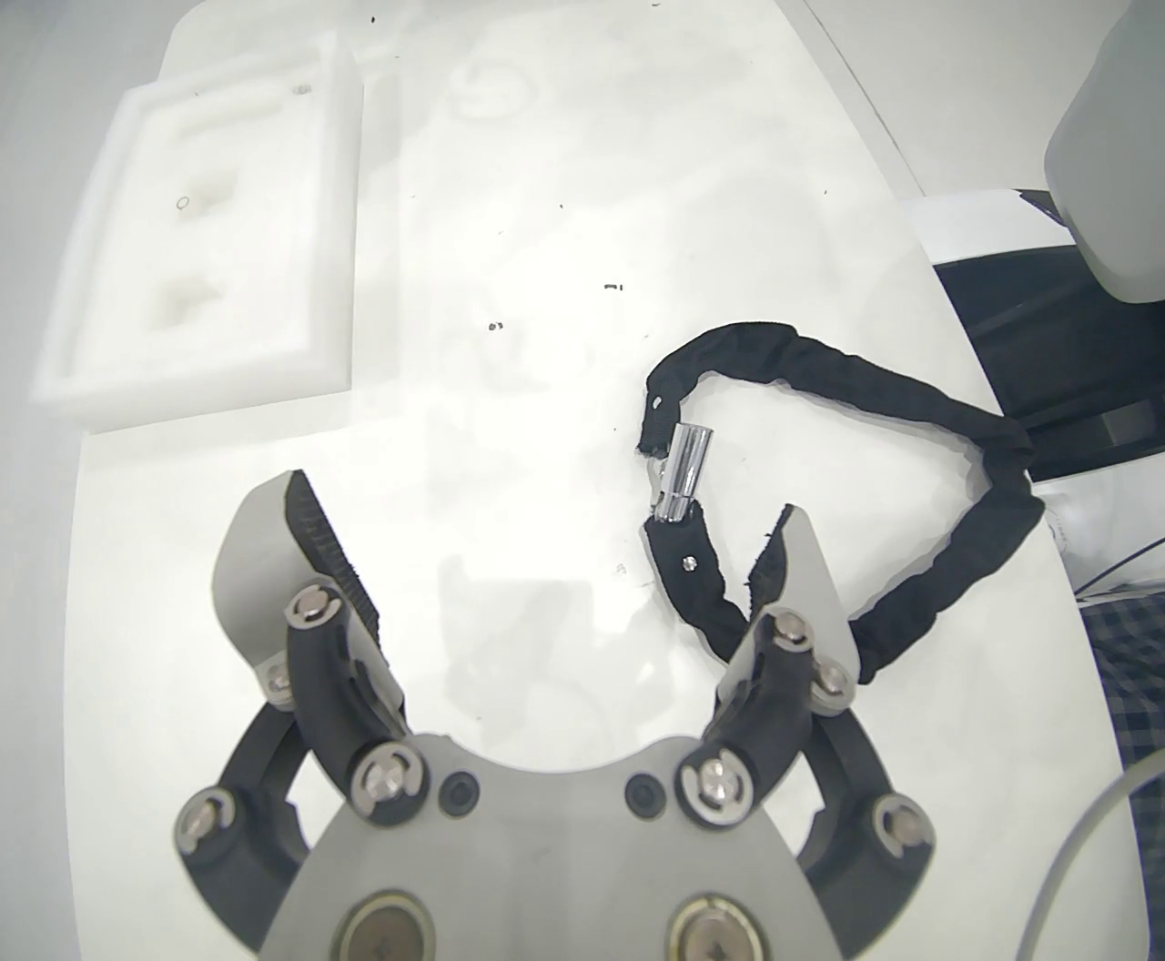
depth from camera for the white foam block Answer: 27.6 centimeters
